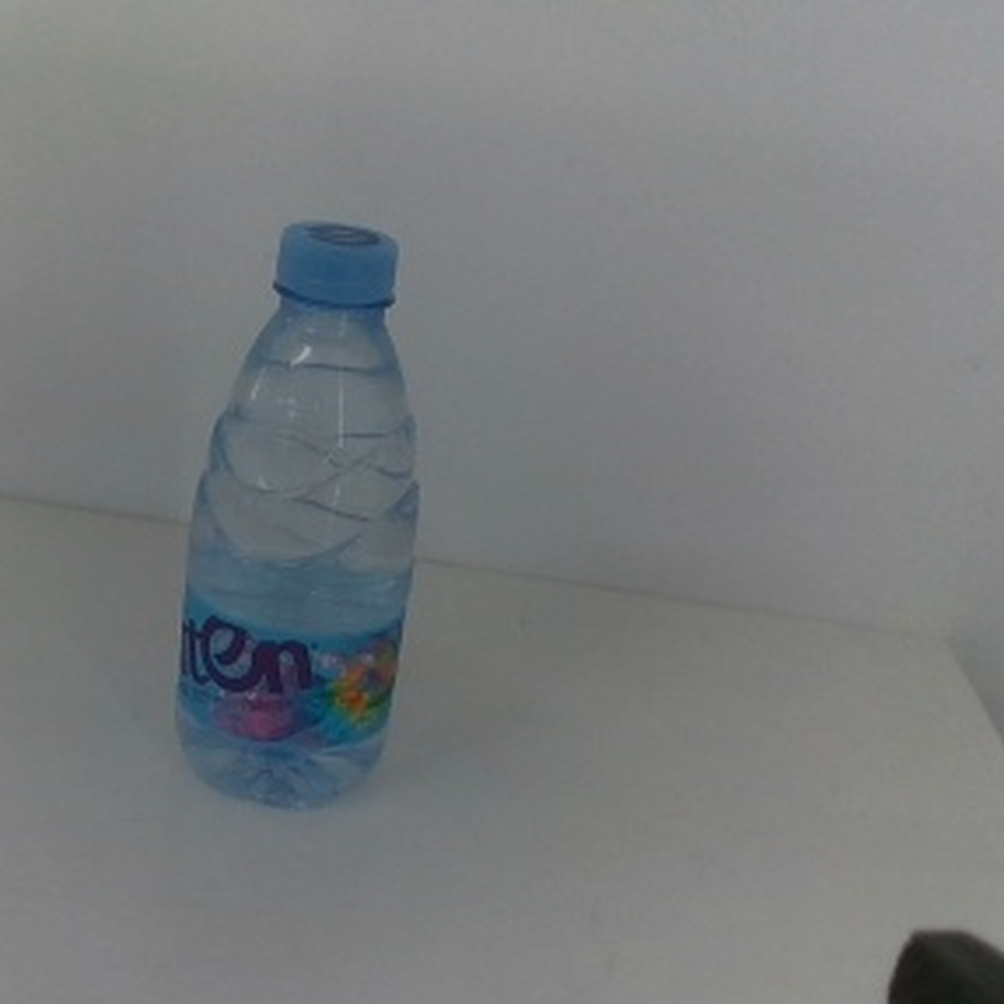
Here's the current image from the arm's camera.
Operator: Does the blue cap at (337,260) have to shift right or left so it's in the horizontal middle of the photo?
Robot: right
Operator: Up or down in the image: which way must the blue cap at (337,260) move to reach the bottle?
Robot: down
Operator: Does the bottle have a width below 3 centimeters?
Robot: no
